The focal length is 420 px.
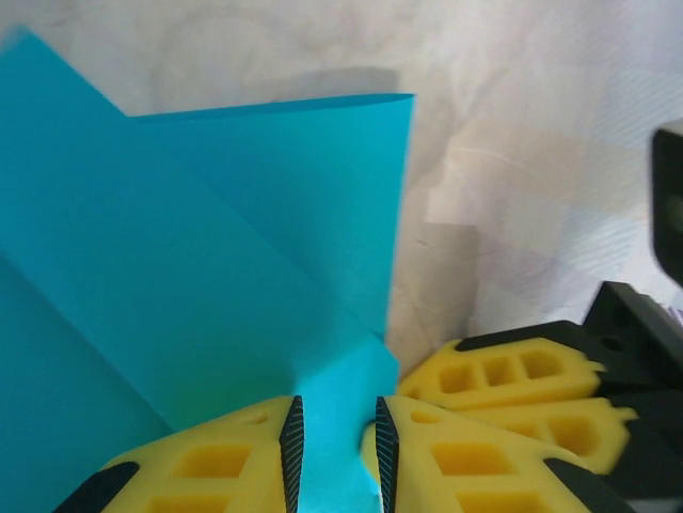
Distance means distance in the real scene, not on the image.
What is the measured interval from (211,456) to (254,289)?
29 millimetres

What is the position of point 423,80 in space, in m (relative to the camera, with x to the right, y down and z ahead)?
(0.018, -0.036, 0.086)

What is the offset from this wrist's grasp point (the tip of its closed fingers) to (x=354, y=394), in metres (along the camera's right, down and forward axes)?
(0.004, -0.001, 0.013)

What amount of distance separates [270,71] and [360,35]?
1.9cm

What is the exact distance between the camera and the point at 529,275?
16.3 centimetres

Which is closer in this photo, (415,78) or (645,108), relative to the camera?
(415,78)

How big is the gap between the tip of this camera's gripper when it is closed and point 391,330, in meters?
0.030

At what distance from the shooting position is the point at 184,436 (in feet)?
0.228

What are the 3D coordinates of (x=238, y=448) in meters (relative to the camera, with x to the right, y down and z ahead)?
(-0.016, 0.031, 0.068)

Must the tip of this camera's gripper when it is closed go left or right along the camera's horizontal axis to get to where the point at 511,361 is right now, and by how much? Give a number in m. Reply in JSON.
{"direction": "right", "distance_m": 0.050}

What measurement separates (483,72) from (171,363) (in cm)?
9.1

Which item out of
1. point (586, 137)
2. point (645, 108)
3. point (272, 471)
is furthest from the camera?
point (645, 108)

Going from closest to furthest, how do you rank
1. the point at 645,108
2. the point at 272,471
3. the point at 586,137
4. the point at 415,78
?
the point at 272,471 → the point at 415,78 → the point at 586,137 → the point at 645,108

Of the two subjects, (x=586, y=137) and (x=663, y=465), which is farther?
(x=586, y=137)

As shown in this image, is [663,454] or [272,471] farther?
[663,454]

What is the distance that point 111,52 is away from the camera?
0.164ft

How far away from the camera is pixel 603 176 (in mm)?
175

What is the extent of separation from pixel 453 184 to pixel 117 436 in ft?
0.294

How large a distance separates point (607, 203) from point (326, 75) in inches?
6.96

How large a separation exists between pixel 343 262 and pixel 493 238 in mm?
67

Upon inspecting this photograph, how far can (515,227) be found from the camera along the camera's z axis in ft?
0.457

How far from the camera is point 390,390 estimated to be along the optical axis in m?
0.116

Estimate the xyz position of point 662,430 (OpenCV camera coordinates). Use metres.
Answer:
(0.073, 0.038, 0.093)

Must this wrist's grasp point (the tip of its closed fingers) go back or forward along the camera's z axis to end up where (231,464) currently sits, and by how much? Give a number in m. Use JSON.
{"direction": "back", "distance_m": 0.023}

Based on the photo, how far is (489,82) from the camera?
100 mm

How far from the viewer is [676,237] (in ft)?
0.343

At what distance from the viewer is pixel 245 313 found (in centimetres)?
7.4
